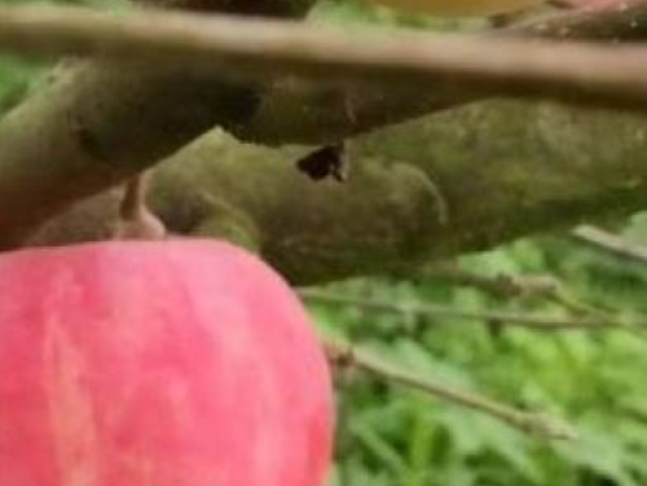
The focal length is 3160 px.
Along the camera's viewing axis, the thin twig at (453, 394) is sixty-eight centimetres out.
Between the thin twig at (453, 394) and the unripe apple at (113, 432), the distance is thirteen centimetres.
